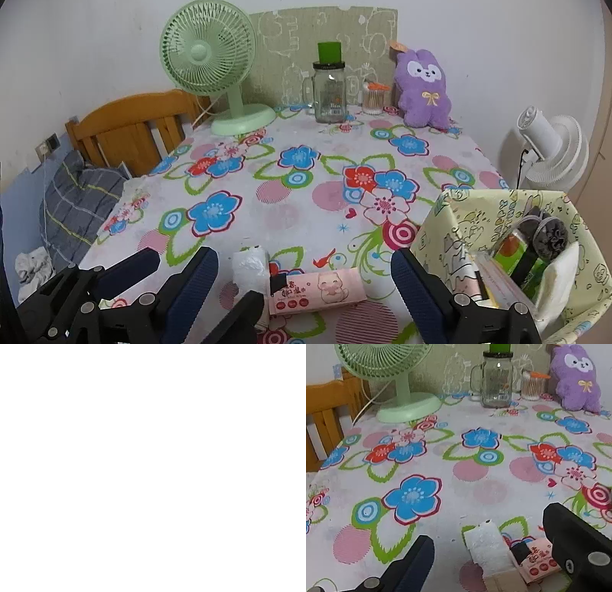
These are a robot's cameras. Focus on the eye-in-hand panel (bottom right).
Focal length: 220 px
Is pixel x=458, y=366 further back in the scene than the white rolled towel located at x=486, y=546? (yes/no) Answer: Yes
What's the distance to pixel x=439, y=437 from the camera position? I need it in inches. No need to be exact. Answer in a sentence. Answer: From the lens, pixel x=439, y=437 is about 17 in away.
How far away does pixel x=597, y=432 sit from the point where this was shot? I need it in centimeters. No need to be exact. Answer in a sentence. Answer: From the lens, pixel x=597, y=432 is about 42 cm away.
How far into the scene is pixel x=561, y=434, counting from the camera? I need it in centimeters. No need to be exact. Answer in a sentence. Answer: The range from the camera to pixel x=561, y=434 is 42 cm.
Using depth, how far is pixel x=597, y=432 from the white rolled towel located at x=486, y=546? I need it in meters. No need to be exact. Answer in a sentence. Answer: The distance separating pixel x=597, y=432 and the white rolled towel located at x=486, y=546 is roughly 0.38 m.
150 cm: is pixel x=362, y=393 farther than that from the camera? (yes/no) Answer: No
